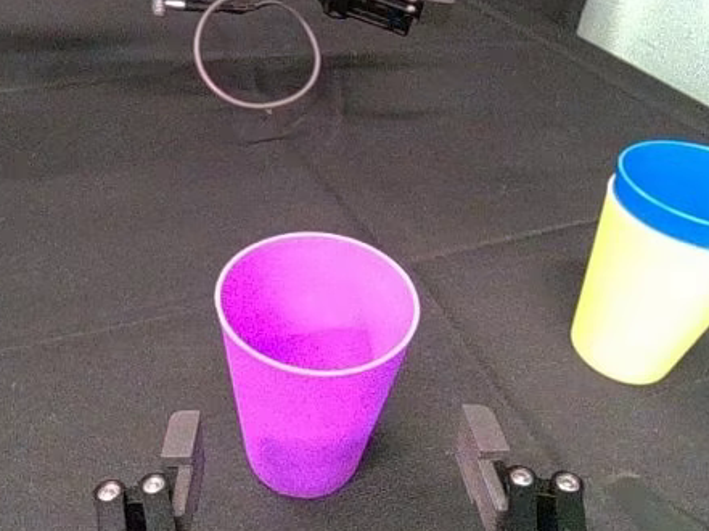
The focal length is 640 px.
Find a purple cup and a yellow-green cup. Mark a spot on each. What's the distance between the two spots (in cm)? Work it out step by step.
Purple cup: pixel (319, 312), depth ≈ 24.1 cm
Yellow-green cup: pixel (650, 258), depth ≈ 24.1 cm
Offset across the image ≈ 12.9 cm
Depth offset = 24.1 - 24.1 = 0.0 cm
Total distance = √(offset across the image² + depth offset²) = √(12.9² + 0.0²) = 12.9 cm
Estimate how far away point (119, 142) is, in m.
0.426
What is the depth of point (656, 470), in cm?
24.7
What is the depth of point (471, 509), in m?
0.230
